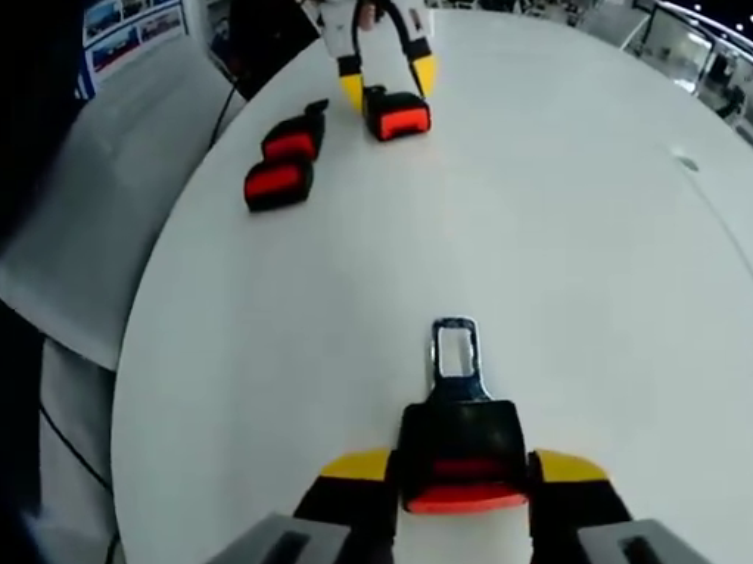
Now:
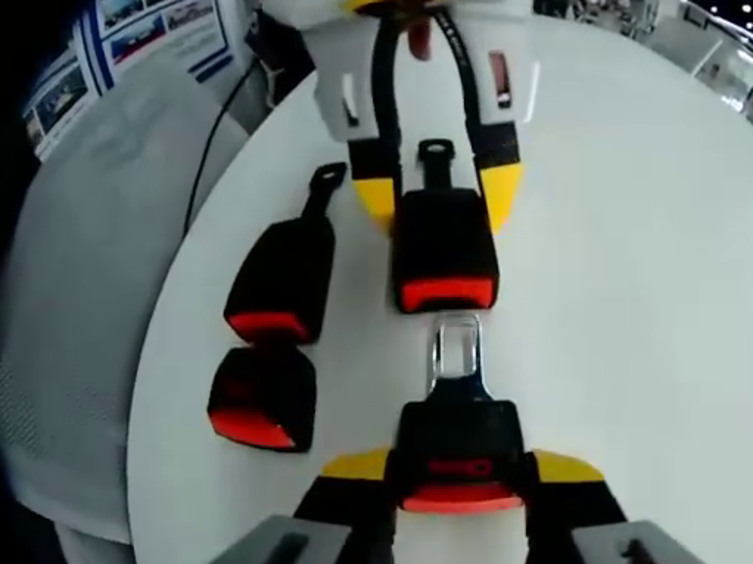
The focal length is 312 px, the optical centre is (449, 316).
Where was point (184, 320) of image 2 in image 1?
[213, 183]
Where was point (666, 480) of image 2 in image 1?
[552, 208]
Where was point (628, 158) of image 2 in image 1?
[522, 85]
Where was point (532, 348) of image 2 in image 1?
[441, 150]
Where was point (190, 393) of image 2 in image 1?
[216, 210]
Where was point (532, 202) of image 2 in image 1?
[445, 103]
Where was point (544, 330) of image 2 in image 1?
[449, 144]
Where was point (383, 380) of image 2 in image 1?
[353, 168]
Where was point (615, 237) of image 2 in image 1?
[500, 114]
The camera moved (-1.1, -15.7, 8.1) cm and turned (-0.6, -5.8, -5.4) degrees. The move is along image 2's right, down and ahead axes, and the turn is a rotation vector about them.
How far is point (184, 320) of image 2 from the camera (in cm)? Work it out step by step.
Match in image 1: (213, 183)
Lens distortion: too large to triangulate
Estimated depth ≈ 15.9 cm
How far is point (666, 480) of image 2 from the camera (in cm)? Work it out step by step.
Match in image 1: (552, 208)
Lens distortion: too large to triangulate
Estimated depth ≈ 11.6 cm
